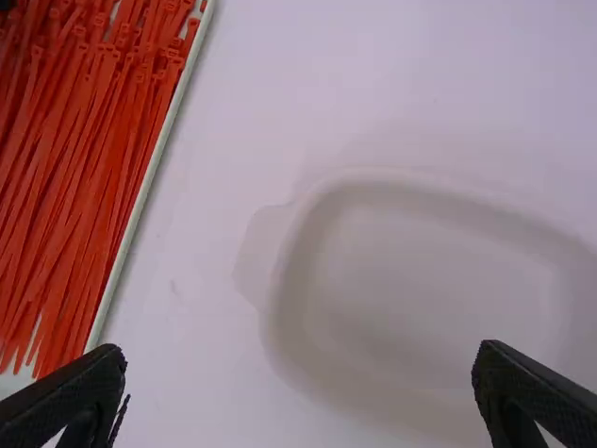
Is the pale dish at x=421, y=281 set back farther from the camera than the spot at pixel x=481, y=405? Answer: Yep
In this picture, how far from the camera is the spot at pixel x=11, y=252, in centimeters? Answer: 28.8 cm
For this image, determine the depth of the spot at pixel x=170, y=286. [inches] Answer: 10.7 in
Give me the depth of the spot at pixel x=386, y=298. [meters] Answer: 0.242 m
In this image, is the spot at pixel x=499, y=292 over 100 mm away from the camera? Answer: Yep
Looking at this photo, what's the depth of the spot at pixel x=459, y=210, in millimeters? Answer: 227 mm
